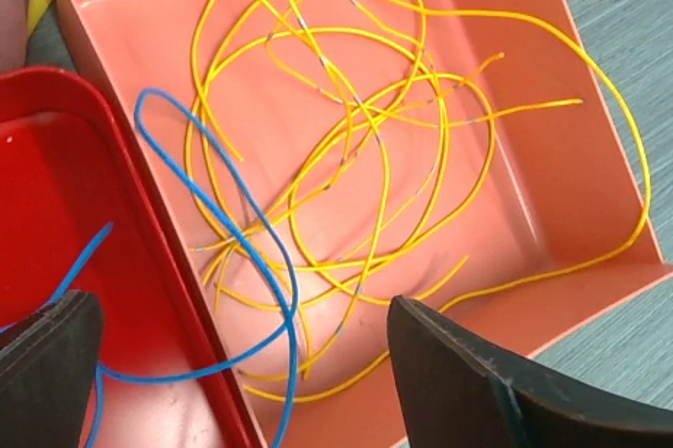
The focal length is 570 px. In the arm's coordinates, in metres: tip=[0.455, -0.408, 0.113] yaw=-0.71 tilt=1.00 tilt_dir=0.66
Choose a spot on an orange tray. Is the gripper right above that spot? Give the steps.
Orange tray: pixel (560, 201)
Spot straight below the gripper: (216, 304)
Offset right in the image ≈ 0.174 m
Offset up in the image ≈ 0.046 m
Image right, in the arm's axes = (cos(yaw), sin(yaw)) = (cos(-0.71), sin(-0.71)) = (0.758, -0.652)
Image up, in the arm's axes = (-sin(yaw), cos(yaw)) = (0.652, 0.758)
Move = offset right × image right + offset up × image up = 0.174 × (0.758, -0.652) + 0.046 × (0.652, 0.758) = (0.162, -0.079) m
Target = tip + move = (0.455, -0.408) + (0.162, -0.079) = (0.617, -0.487) m
Length of the move = √(0.162² + (-0.079)²) = 0.180 m
Lined up (within 0.02 m)? 0.180 ≥ 0.02, so no
